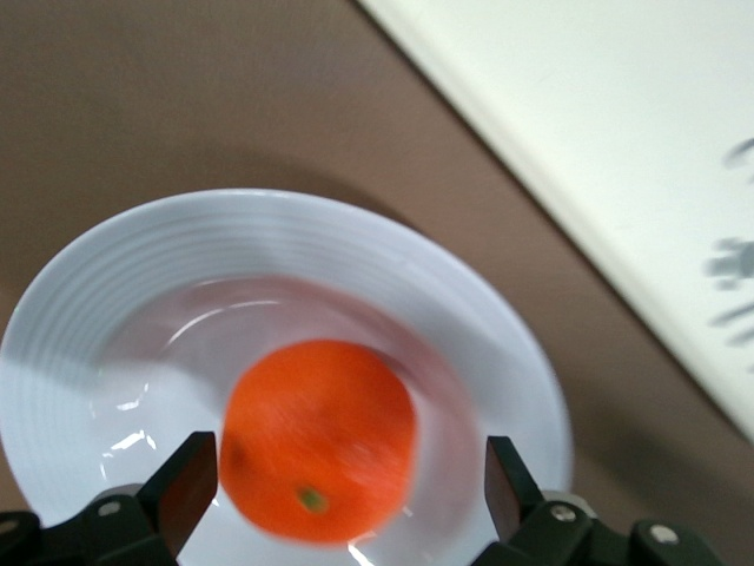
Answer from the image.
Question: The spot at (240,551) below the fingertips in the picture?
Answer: Yes.

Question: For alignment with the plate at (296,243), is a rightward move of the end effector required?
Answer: No.

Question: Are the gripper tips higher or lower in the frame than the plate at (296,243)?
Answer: Lower.

